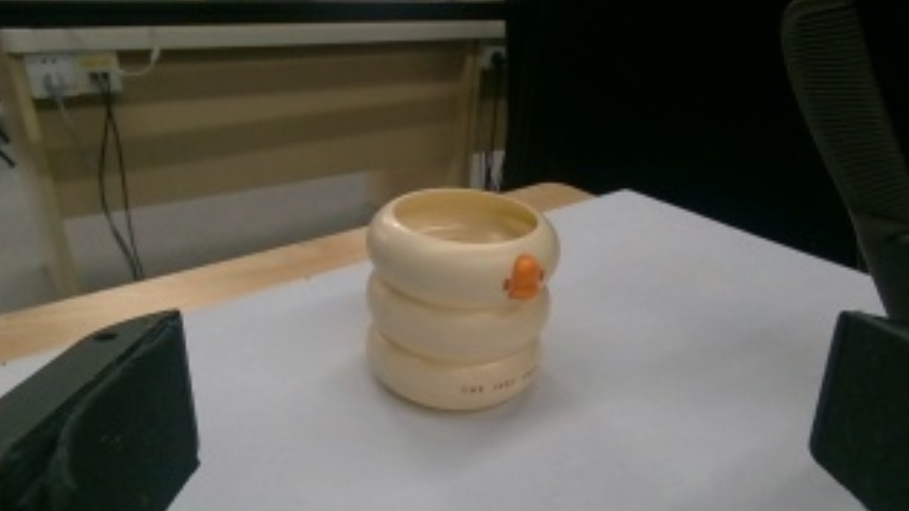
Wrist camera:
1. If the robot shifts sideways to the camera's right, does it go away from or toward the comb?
toward
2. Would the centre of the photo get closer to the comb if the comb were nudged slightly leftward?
yes
